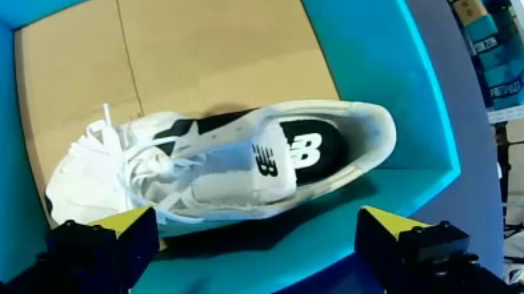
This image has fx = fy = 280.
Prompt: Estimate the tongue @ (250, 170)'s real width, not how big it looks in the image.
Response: roughly 4.2 centimetres

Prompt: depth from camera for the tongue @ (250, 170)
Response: 17.9 centimetres or so.

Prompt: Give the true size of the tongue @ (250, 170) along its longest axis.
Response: I make the tongue @ (250, 170) about 6.7 centimetres.

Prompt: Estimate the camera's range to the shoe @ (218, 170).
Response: I'd say 18.0 centimetres.

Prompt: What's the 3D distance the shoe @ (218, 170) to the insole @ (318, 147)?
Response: Somewhere around 10.8 centimetres.

